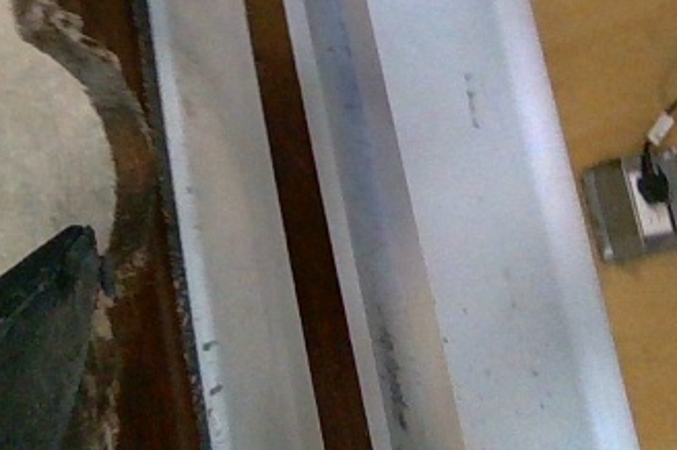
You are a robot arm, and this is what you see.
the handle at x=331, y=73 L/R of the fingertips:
Left
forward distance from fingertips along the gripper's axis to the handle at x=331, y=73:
45 mm
